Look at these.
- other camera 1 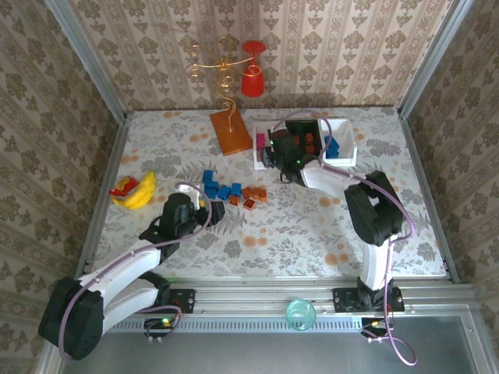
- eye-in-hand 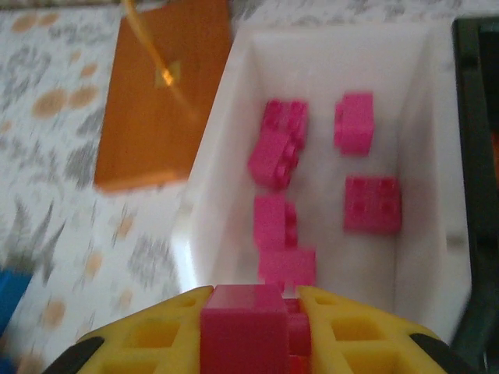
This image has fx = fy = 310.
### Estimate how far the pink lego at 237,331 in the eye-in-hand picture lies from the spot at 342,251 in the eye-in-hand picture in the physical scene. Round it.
6 inches

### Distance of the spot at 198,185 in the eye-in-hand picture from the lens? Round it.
6 inches

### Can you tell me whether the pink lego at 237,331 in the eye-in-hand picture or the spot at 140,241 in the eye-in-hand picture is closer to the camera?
the pink lego at 237,331 in the eye-in-hand picture

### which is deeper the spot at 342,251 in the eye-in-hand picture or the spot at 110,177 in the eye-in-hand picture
the spot at 110,177 in the eye-in-hand picture

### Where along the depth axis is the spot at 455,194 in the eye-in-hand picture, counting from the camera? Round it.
5 inches

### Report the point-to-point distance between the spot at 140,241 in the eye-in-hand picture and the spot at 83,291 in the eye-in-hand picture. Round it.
2 inches

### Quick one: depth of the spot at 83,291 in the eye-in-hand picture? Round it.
9 inches

